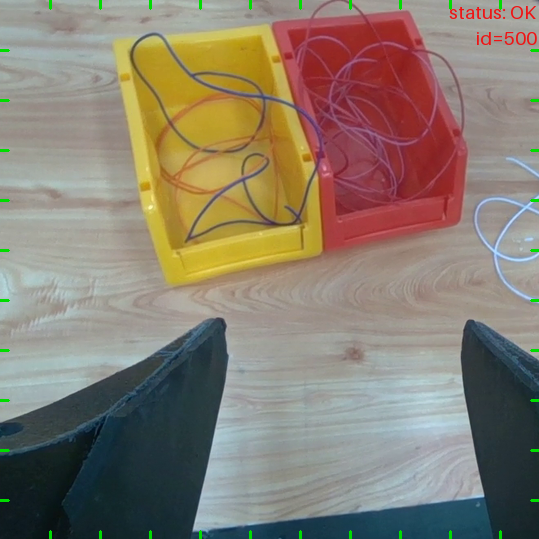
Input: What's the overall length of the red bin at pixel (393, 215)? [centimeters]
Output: 18.4 cm.
